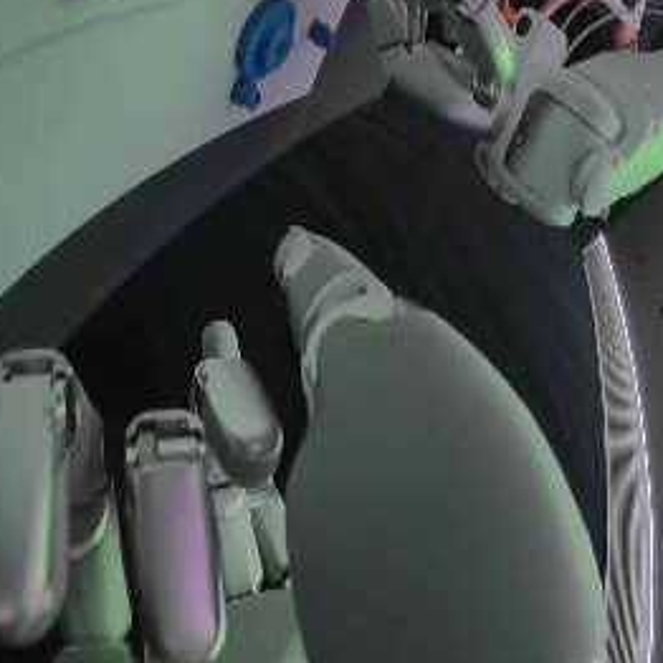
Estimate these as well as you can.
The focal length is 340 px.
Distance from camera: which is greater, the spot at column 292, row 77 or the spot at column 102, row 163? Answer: the spot at column 292, row 77
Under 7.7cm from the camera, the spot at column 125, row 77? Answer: nope
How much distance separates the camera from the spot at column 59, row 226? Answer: 17.6cm
